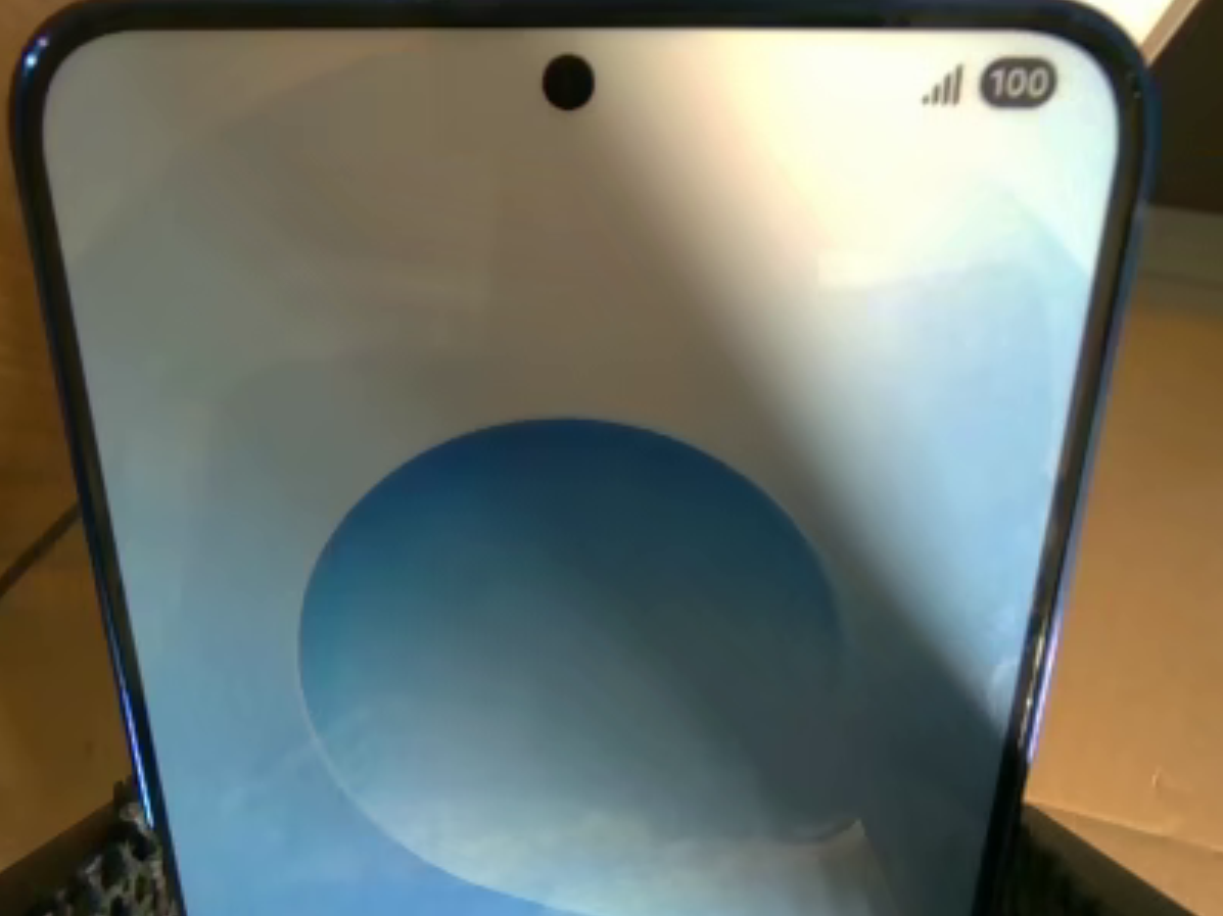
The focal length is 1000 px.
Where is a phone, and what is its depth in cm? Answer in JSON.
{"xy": [583, 295], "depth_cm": 7.1}
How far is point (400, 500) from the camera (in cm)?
7.7
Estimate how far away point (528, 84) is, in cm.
6.6
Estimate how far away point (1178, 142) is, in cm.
71.3
